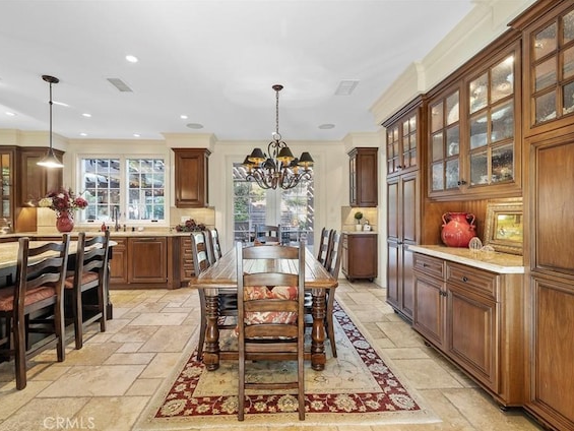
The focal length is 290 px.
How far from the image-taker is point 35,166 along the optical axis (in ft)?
17.2

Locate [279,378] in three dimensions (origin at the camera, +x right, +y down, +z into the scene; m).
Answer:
(-0.06, 1.27, 2.26)

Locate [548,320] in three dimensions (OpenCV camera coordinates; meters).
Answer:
(1.50, 0.60, 1.71)

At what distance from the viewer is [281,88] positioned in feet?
11.4

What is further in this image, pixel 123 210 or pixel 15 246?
pixel 123 210

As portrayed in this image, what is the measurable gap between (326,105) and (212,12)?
7.12ft

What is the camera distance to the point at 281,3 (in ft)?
6.93

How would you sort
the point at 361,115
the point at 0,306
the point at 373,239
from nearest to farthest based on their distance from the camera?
the point at 0,306, the point at 361,115, the point at 373,239

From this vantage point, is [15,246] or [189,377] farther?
[15,246]

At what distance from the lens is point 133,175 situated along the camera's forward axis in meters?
5.97

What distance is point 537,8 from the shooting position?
5.72ft

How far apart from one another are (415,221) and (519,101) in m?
1.51

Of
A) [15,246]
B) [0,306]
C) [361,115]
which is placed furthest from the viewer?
[361,115]

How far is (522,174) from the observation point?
193 centimetres

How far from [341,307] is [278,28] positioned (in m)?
3.40

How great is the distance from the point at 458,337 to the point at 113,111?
16.7 feet

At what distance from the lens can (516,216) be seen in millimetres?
2455

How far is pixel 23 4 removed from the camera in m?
2.08

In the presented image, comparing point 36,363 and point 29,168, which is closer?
point 36,363

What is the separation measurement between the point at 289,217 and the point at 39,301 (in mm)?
4393

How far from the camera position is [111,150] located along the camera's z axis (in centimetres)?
589

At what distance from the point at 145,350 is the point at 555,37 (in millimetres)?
3856

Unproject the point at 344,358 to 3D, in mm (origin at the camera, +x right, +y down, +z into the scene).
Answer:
(517, 1285, 2619)
